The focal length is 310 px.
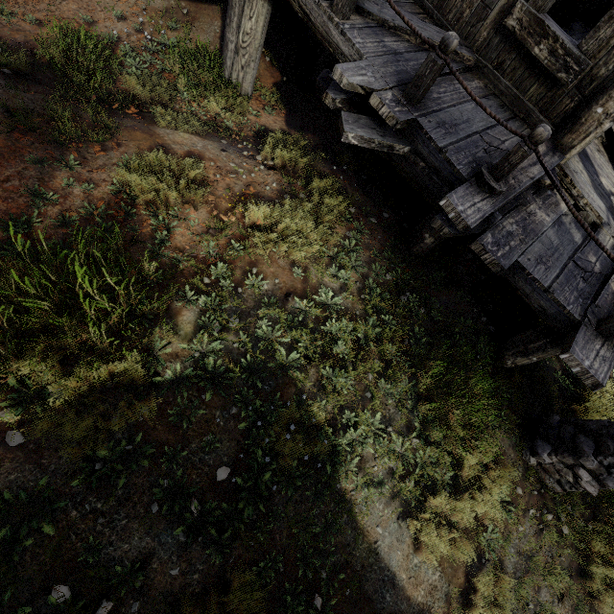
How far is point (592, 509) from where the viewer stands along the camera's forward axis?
440cm

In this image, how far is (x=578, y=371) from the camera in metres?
3.40

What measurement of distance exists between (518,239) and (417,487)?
3360 millimetres

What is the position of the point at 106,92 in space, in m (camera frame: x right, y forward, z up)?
(-3.27, 5.02, 3.51)

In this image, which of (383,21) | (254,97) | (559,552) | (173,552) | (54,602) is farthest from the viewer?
(254,97)

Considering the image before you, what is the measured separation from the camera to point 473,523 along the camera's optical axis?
3.57 m

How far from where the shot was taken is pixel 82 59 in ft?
15.9

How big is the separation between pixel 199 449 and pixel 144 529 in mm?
675

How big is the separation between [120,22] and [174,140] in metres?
3.84

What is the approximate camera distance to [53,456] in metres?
2.39

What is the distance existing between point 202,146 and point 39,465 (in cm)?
429

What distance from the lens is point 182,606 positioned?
2.30 m

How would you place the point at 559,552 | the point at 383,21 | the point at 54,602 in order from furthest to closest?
1. the point at 383,21
2. the point at 559,552
3. the point at 54,602

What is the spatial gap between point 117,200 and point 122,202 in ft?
0.28

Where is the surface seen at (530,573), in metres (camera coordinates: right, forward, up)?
(2.77, 3.82, -3.31)

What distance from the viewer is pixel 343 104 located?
4.39 m

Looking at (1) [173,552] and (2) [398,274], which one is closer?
(1) [173,552]

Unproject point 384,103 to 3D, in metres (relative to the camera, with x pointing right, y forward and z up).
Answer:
(0.95, 3.79, 2.51)

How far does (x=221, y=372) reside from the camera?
3.08 m

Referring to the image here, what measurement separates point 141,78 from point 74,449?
5.93 meters

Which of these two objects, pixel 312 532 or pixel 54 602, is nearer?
pixel 54 602

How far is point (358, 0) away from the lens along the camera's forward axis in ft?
14.1
